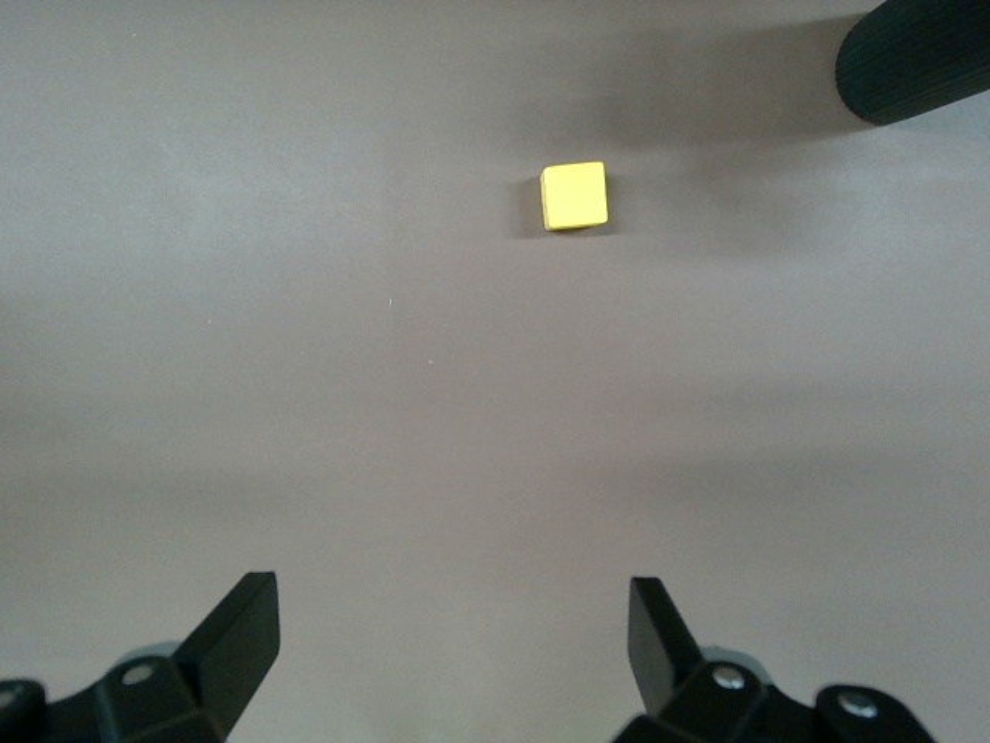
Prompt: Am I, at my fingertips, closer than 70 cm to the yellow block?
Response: yes

